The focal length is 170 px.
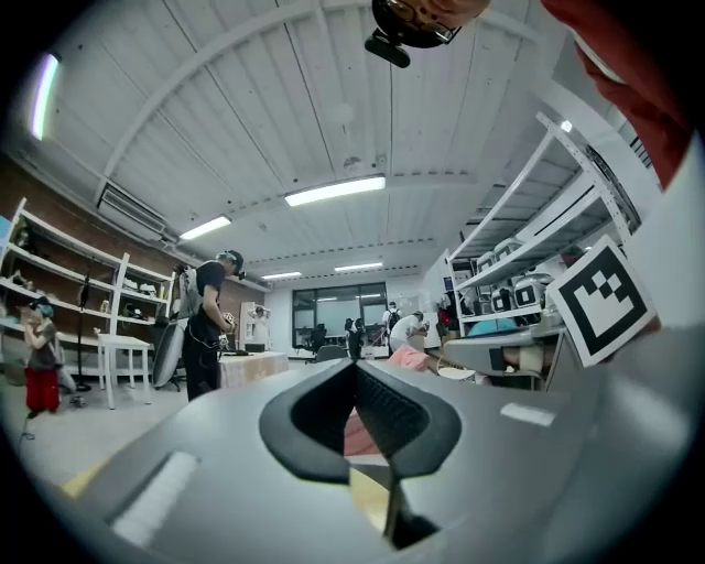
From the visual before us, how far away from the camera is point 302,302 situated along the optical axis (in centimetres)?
541.2

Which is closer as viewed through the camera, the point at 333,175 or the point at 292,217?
the point at 333,175

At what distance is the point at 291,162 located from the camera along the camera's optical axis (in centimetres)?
168.5

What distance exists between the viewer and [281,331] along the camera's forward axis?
17.083 feet

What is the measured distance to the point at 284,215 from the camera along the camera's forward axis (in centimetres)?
264.6

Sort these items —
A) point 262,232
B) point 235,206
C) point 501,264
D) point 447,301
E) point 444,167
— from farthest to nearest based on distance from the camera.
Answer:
point 447,301 → point 262,232 → point 235,206 → point 444,167 → point 501,264

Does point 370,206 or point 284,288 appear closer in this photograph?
point 370,206

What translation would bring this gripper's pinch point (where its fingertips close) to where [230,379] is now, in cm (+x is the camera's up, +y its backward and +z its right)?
(-73.8, -89.5, -93.4)

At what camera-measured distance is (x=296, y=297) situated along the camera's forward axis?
17.879 feet

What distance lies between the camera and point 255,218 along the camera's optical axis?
2605 millimetres

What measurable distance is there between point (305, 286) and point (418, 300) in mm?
3729

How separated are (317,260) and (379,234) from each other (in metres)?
1.703

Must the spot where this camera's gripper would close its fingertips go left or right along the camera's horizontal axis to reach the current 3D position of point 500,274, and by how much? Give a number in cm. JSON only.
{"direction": "right", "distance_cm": 160.0}

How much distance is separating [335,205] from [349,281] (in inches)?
124.71

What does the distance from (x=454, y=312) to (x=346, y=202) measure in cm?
443.8

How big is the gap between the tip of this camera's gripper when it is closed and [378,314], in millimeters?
5325

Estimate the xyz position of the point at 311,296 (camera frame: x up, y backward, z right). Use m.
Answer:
(-0.622, -5.428, -1.289)

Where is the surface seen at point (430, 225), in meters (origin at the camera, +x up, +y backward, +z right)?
(1.107, -3.157, 1.674)

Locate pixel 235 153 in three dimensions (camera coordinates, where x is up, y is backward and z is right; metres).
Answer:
(1.437, -1.401, -1.316)

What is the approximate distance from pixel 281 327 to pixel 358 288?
2.933 m

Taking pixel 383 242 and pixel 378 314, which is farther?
pixel 378 314

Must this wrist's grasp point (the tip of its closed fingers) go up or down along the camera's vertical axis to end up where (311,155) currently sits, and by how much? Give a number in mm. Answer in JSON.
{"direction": "up", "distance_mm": 1478}

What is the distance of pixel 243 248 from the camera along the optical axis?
3.550 m

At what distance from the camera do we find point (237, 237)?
10.088 feet

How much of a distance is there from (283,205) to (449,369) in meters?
3.057

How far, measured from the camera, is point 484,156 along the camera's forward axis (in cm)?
149.3

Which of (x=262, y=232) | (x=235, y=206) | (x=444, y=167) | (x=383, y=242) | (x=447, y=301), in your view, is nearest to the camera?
(x=444, y=167)
